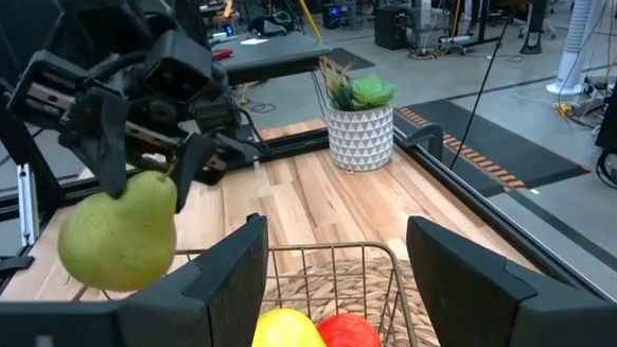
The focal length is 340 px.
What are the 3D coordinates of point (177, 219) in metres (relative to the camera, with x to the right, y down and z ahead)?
(-0.235, 0.082, 0.618)

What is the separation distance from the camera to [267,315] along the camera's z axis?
0.28 m

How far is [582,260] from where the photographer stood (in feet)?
4.59

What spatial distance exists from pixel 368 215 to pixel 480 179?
165.3 cm

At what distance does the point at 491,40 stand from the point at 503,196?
3656mm

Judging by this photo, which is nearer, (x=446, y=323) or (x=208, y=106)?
(x=446, y=323)

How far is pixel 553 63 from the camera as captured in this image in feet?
11.97

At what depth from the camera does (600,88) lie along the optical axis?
2620 millimetres

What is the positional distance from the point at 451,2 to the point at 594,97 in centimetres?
262.5

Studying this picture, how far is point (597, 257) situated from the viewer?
140.2 cm

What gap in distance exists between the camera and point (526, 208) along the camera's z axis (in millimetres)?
1710

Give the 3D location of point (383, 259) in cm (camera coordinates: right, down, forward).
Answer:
(10.2, 11.7, 46.8)

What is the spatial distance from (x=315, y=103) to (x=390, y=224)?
9.258 ft

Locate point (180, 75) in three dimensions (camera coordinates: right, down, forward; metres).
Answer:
(-0.109, -0.083, 0.292)

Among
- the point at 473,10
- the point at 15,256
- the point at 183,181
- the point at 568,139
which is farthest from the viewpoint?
the point at 473,10

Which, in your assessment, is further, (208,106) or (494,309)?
(208,106)

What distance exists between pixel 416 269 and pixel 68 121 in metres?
0.27

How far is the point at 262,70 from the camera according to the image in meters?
1.05

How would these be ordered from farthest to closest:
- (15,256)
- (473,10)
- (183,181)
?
(473,10), (15,256), (183,181)

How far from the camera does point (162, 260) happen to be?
0.24 metres

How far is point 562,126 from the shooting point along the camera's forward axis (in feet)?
7.89

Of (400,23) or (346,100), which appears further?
(400,23)

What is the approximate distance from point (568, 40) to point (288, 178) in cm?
337.5
